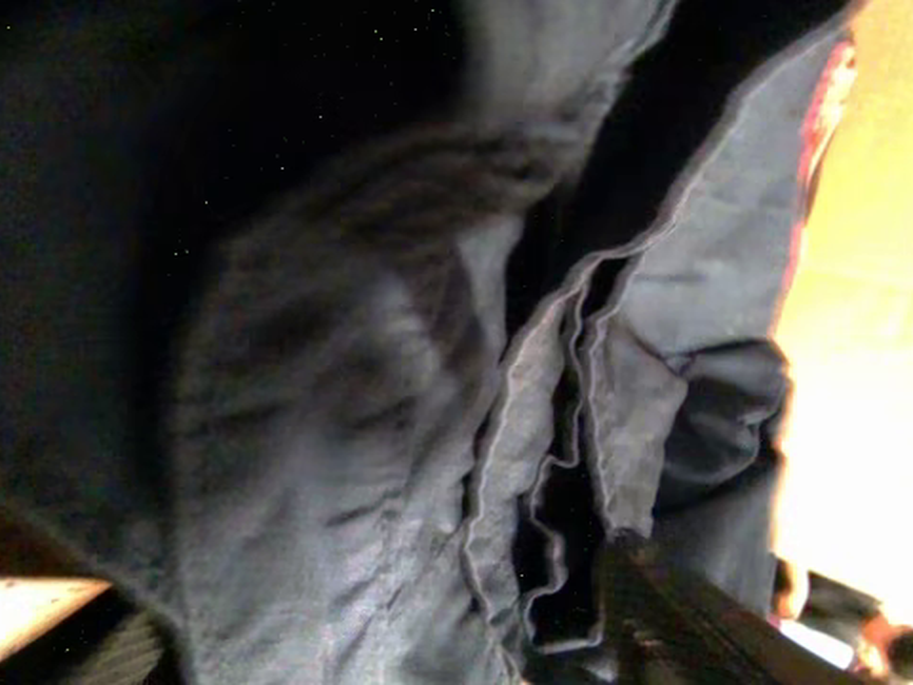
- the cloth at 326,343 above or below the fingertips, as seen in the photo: above
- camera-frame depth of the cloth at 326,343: 0.099 m
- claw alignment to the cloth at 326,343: 0.012 m to the left; 0.029 m up
